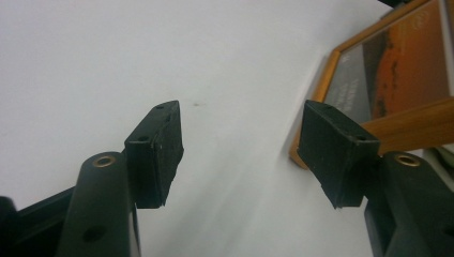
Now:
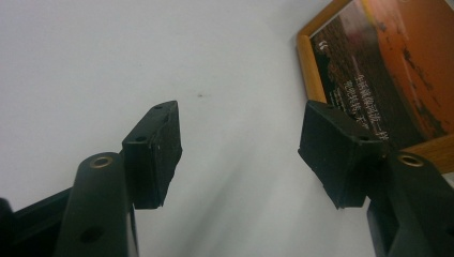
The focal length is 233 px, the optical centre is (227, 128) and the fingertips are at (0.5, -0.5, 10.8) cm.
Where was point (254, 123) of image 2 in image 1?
[247, 130]
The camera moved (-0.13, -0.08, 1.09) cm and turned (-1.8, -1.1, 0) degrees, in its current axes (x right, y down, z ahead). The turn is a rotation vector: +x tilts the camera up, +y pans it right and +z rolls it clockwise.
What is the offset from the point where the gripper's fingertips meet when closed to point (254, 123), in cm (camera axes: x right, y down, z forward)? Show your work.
In image 1: (247, 130)
Lens distortion: small
Corrected for the turn = (247, 130) rotated by (1.8, 1.1, 0) degrees = (252, 123)
Disparity in x = 252 - 254 = -2 px, too small to triangulate
Depth ≈ 19.3 cm
Right of the camera = (x - centre x) * depth / focal length = (254 - 227) * 19.3 / 233 = 2.2 cm
Down from the camera = (y - centre y) * depth / focal length = (123 - 128) * 19.3 / 233 = -0.4 cm
Offset = (right, down, depth) - fingertips = (2.2, -0.4, 19.3) - (0.5, -0.5, 10.8) = (1.7, 0.1, 8.5) cm
Between the fingers? no
